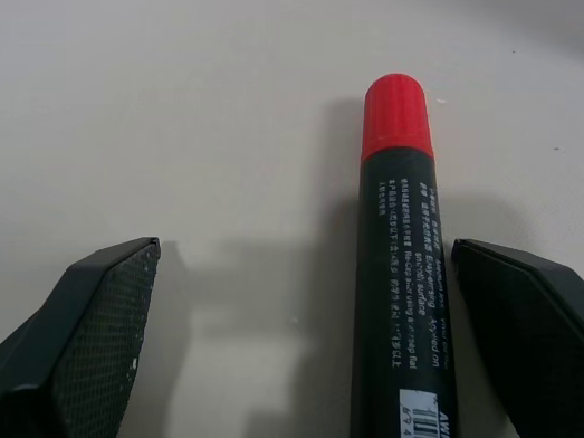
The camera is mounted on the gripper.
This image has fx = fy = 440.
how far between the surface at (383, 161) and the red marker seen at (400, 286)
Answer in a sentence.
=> A straight line from the surface at (383, 161) to the red marker seen at (400, 286) would be 33 mm long.
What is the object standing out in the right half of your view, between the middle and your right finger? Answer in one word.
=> Marker
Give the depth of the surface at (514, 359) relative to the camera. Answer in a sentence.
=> In camera coordinates, the surface at (514, 359) has a depth of 78 mm.
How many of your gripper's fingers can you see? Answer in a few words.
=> Two fingers.
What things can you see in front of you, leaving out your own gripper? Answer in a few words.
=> A marker on a pale surface.
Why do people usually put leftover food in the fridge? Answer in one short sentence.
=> The cold slows spoiling, so the food stays safe to eat for longer.
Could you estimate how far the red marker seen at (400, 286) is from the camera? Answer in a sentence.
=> The depth at the red marker seen at (400, 286) is 81 mm.
